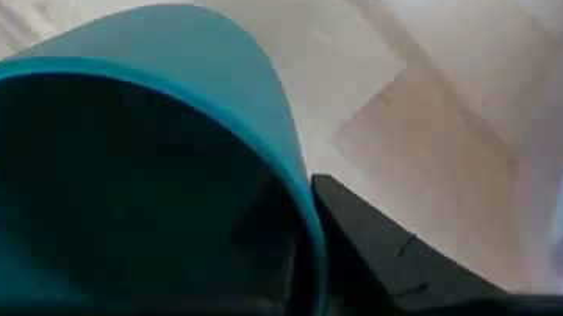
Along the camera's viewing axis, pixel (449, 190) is 21.2 cm out.
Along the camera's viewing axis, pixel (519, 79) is 19.6 cm out.
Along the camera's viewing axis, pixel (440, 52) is 19.3 cm out.
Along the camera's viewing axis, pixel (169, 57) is 8.5 cm out.
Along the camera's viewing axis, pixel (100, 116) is 15.5 cm out.
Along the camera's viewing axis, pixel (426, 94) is 19.9 cm out.
